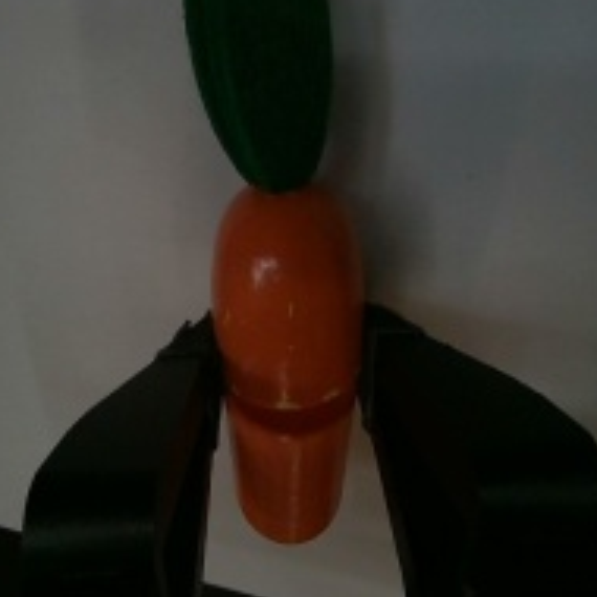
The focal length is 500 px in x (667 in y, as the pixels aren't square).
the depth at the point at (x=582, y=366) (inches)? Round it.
Roughly 5 inches.
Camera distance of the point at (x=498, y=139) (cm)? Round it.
About 11 centimeters from the camera.
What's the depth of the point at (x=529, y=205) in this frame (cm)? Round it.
It's about 11 centimeters away.
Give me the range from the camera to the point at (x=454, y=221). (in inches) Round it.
I'd say 5 inches.
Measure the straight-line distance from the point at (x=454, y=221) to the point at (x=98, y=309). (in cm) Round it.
Just about 11 centimeters.
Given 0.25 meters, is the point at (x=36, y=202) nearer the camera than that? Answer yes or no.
Yes.
